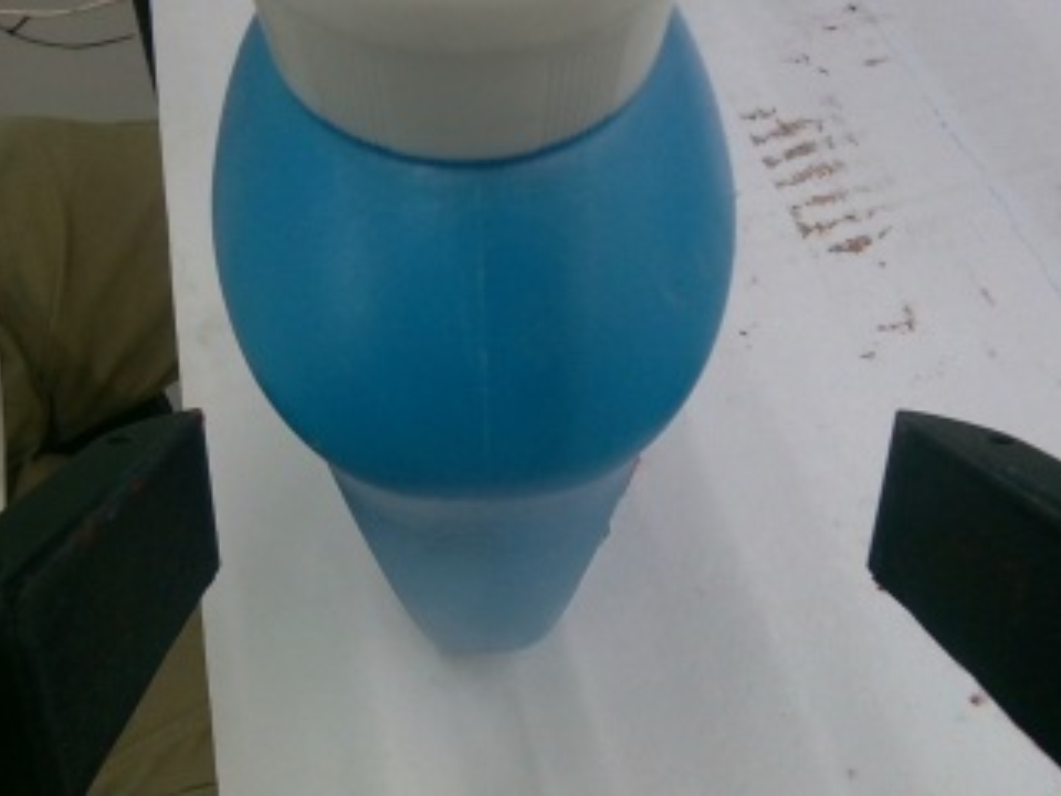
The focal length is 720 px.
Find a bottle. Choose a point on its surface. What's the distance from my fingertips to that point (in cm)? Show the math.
Where the fingertips would meet: at (530, 439), depth ≈ 11.2 cm
Bottle: at (475, 177), depth ≈ 5.4 cm
Forward = object depth − fingertip depth = 5.4 − 11.2 = -5.8 cm
Right of the fingertips ≈ -0.9 cm
Down from the fingertips ≈ -2.3 cm
Straight-line distance = √(forward² + right² + down²) = √((-5.8)² + (-0.9)² + (-2.3)²) = 6.3 cm
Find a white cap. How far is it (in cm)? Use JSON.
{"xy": [445, 77], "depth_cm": 4.6}
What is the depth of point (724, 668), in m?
0.202
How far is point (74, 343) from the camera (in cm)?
39.6
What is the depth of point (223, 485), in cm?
22.8
